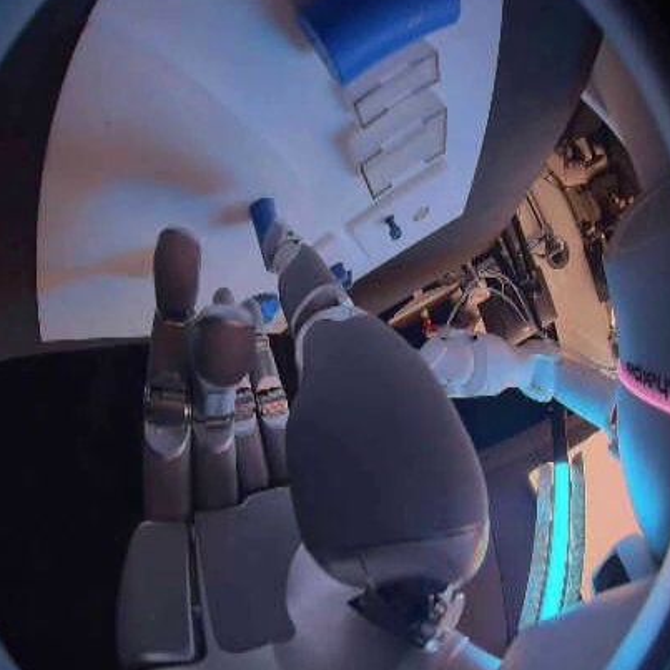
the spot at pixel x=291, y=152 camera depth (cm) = 12.1
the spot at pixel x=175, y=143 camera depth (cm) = 7.6
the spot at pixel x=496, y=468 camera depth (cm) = 188.1
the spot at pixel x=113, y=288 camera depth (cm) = 11.6
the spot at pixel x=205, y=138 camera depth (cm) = 8.4
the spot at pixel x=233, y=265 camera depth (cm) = 18.4
